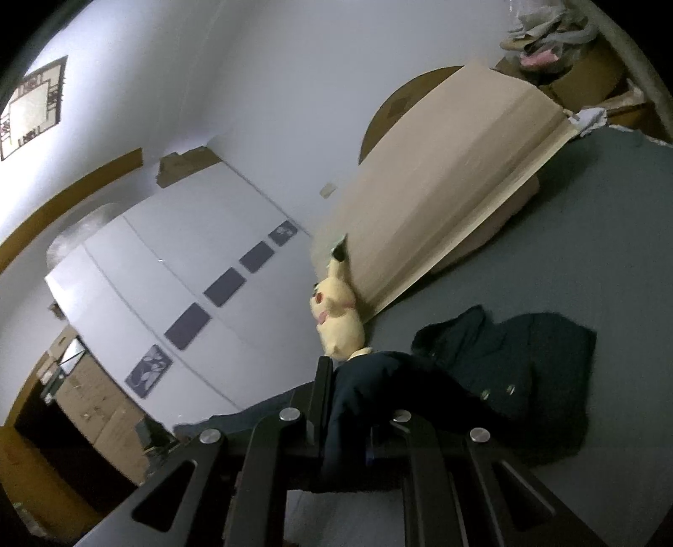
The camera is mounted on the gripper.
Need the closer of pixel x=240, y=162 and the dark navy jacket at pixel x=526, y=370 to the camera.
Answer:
dark navy jacket at pixel x=526, y=370
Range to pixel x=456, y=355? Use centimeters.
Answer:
45.5
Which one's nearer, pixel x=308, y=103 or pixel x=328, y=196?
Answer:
pixel x=308, y=103
